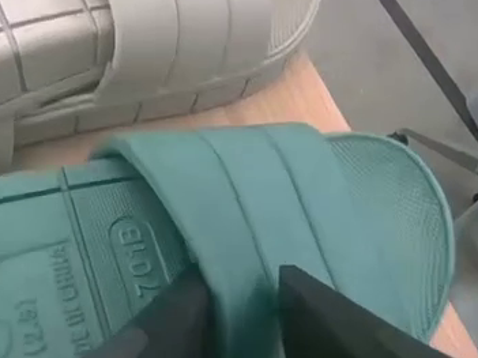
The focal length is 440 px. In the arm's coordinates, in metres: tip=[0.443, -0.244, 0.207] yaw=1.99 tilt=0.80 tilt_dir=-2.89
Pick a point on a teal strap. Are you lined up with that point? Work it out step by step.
Teal strap: at (233, 184)
Where the gripper would land if lowered vertically: (240, 299)
Offset right in the image ≈ -0.002 m
Offset up in the image ≈ 0.030 m
Image right, in the arm's axes = (cos(yaw), sin(yaw)) = (cos(1.99), sin(1.99)) = (-0.407, 0.913)
Image up, in the arm's axes = (-sin(yaw), cos(yaw)) = (-0.913, -0.407)
Move = offset right × image right + offset up × image up = -0.002 × (-0.407, 0.913) + 0.030 × (-0.913, -0.407) = (-0.027, -0.014) m
Goal = tip + move = (0.443, -0.244) + (-0.027, -0.014) = (0.416, -0.258) m
Length of the move = √((-0.027)² + (-0.014)²) = 0.030 m
Lined up (within 0.02 m)? 0.030 ≥ 0.02, so no
